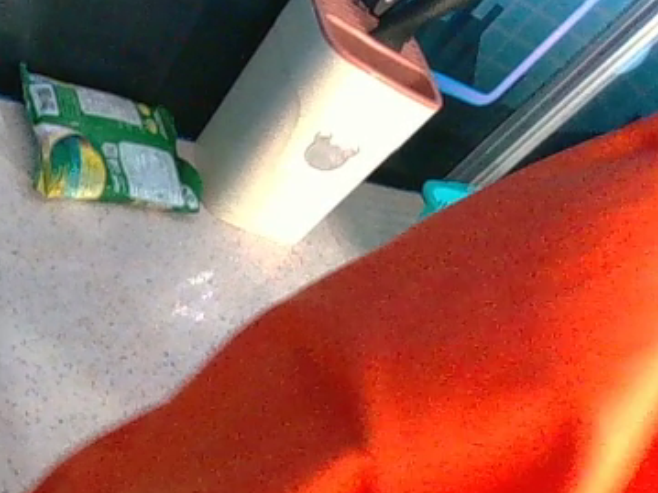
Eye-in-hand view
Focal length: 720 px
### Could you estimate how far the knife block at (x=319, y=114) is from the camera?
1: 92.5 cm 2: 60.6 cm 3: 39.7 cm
2

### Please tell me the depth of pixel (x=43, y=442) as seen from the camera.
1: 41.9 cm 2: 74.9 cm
1

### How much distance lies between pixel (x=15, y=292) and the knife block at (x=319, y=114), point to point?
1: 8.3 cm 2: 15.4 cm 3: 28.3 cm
3

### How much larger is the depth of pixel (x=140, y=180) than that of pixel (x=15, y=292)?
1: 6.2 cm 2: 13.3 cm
2

